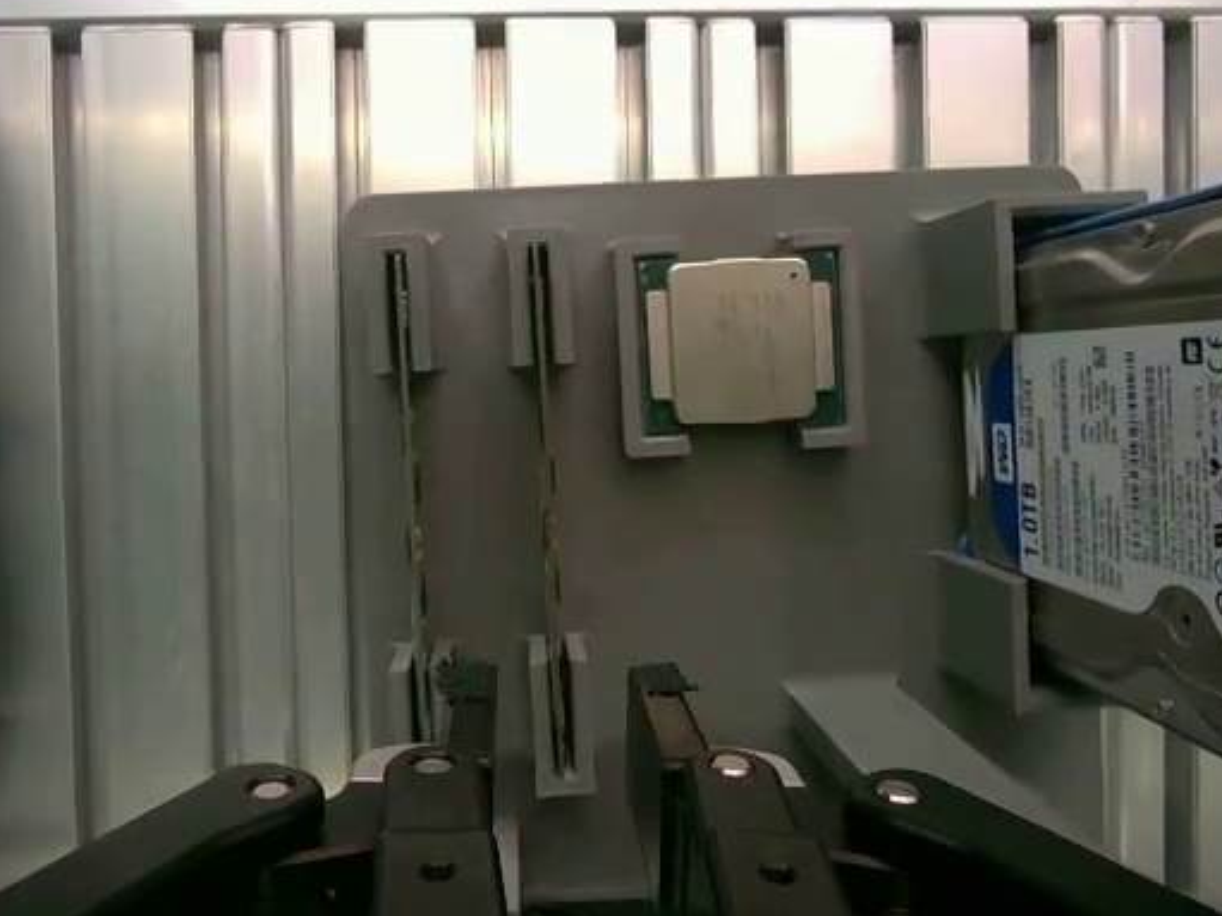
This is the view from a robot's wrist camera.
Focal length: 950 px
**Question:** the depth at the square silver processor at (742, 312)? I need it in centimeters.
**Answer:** 24.7 cm

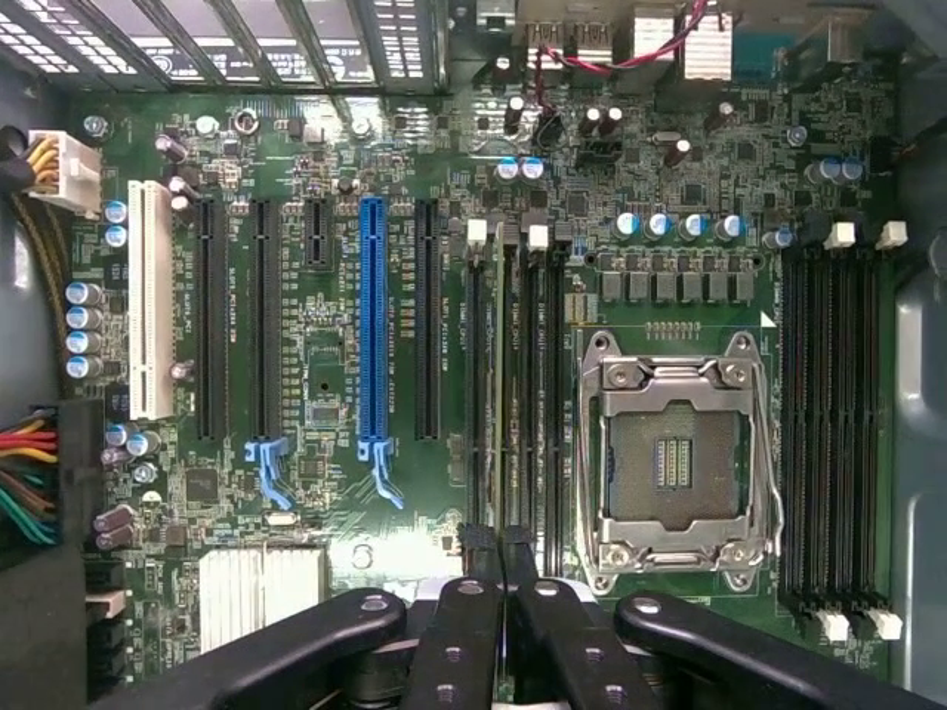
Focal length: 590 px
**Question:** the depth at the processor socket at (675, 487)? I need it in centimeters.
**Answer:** 22.6 cm

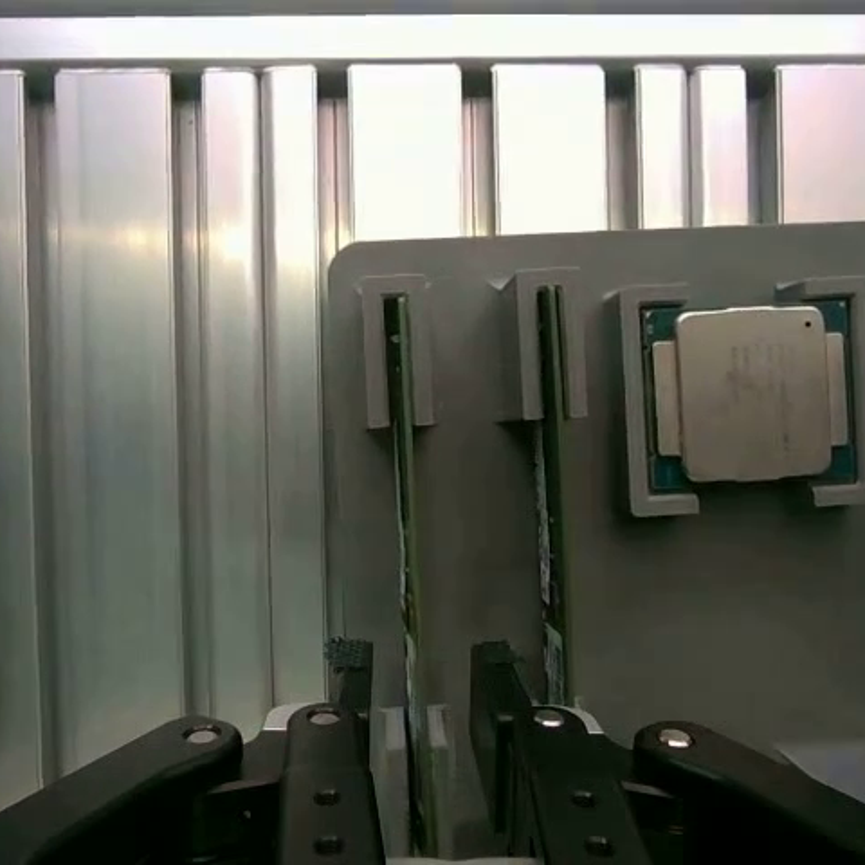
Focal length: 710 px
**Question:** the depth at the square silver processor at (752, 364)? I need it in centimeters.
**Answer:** 17.5 cm

